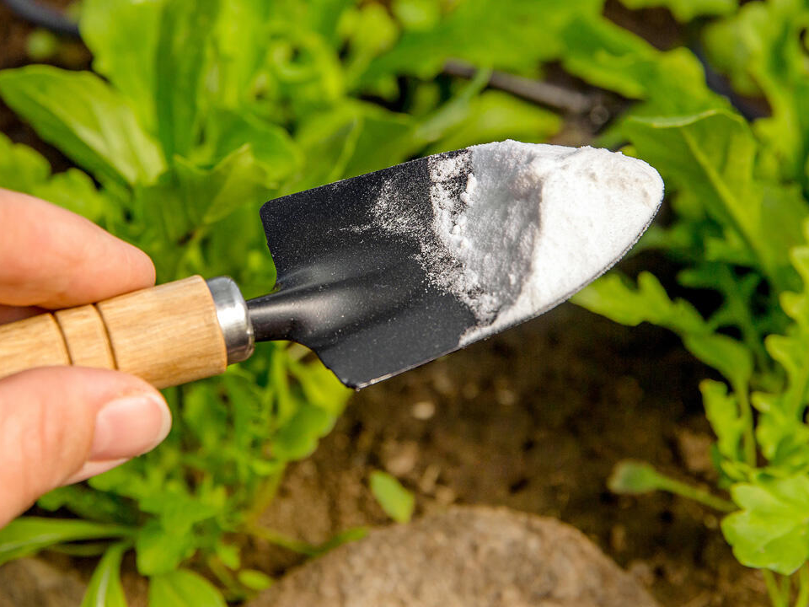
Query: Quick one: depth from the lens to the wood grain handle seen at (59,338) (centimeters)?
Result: 21.8cm or so.
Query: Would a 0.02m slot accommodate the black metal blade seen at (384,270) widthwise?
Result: no
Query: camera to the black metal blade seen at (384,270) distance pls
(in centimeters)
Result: About 24.5cm from the camera.
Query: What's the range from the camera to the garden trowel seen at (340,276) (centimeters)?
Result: Depth: 24.6cm.
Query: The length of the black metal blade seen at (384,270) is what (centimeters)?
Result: It's about 10.0cm long.
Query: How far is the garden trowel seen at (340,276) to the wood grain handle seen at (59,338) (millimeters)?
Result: I'd say 72mm.
